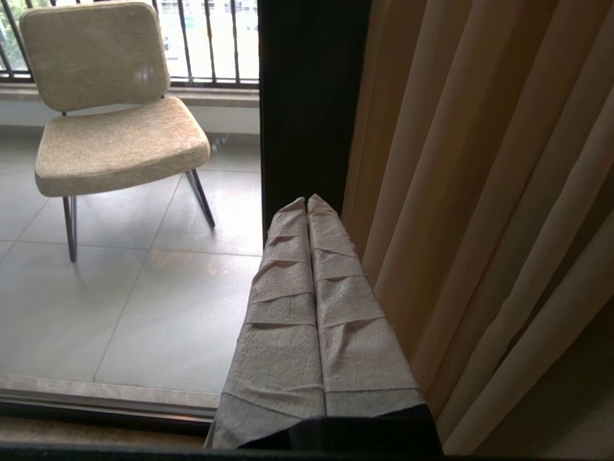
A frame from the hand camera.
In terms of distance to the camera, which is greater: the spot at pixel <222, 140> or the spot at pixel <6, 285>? spot at pixel <222, 140>
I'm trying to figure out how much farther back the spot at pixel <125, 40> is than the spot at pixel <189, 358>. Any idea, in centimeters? 29
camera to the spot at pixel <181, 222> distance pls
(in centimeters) 167
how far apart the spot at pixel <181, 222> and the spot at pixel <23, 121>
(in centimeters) 113
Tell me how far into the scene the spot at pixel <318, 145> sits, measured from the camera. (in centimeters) 49
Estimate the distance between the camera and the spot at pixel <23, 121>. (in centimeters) 203
